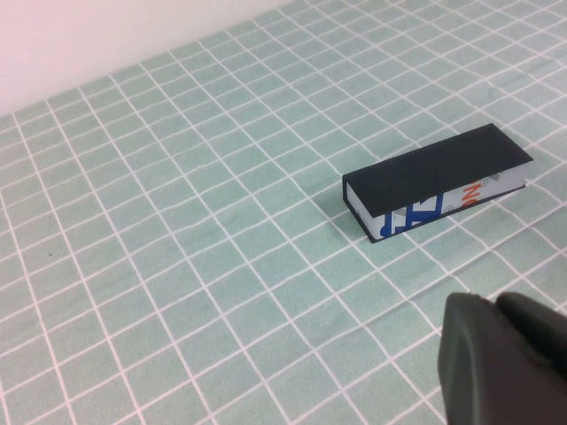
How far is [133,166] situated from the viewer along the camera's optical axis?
23.63 inches

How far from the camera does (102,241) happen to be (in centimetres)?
53.2

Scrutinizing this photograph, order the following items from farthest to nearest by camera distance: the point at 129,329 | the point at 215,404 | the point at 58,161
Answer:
the point at 58,161, the point at 129,329, the point at 215,404

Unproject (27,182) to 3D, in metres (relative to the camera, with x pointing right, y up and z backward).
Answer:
(-0.283, 0.041, -0.604)

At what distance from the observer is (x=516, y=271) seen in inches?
17.38

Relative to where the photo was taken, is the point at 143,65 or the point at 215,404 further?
the point at 143,65

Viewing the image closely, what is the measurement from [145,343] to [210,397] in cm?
7.7

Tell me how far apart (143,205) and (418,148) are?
0.294m

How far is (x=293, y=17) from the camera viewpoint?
0.765 meters

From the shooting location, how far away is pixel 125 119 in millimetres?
659

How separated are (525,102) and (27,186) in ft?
1.816

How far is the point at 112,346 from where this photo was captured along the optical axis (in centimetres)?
45.1

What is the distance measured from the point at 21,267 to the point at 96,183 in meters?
0.120

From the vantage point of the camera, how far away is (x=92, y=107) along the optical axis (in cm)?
68.3

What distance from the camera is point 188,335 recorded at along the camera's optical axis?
449 millimetres

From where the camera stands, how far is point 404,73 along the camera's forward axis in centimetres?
64.7

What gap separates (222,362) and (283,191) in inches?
7.52

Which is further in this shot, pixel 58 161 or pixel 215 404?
pixel 58 161

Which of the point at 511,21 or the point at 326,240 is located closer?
the point at 326,240

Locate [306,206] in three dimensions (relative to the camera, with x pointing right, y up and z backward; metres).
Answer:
(0.026, 0.013, -0.527)

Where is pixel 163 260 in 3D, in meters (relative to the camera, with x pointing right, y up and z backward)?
(-0.110, -0.039, -0.505)

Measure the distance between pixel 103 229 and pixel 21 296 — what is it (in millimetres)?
96

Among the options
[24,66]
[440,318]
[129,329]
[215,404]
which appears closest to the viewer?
[440,318]
